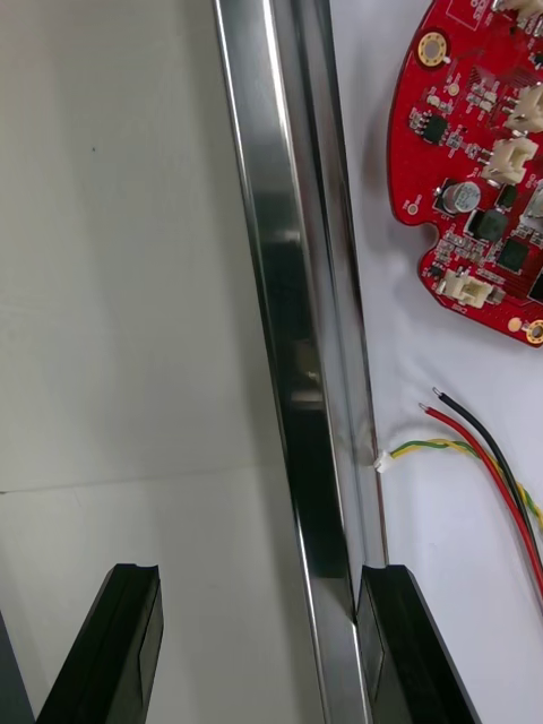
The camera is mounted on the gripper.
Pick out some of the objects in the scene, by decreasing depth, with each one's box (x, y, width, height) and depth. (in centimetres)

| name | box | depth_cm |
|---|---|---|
| yellow green wire | [390, 439, 153, 93] | 12.4 |
| red circuit board | [388, 0, 155, 347] | 9.0 |
| silver metal rail | [215, 0, 171, 724] | 8.0 |

